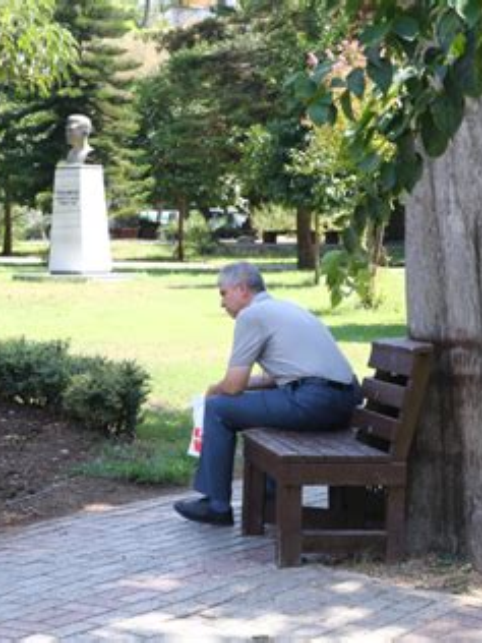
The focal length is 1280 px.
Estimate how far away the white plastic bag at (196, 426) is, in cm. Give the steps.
Endpoints: (200, 395), (193, 457)
Physical size ≈ 34.2 cm
Size in pixels = sqrt((200 - 193)^2 + (457 - 395)^2) = 62 px
Depth = focal length * physical size / size in pixels = 1280 * 34.2 / 62 = 706.1 cm
